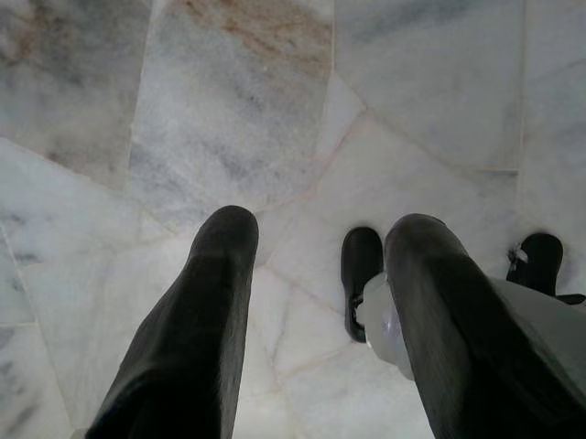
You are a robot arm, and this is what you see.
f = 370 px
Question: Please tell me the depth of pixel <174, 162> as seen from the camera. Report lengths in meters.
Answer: Close to 0.653 m.

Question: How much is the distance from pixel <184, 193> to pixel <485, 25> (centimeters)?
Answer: I'd say 58.4 cm.

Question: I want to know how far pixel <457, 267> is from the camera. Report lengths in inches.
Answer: Depth: 2.9 in.

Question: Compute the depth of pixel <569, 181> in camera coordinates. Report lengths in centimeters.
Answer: It's 63.0 cm away.

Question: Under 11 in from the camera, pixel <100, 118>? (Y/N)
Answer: N

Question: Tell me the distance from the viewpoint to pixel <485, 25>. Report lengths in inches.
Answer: Its depth is about 24.2 in.

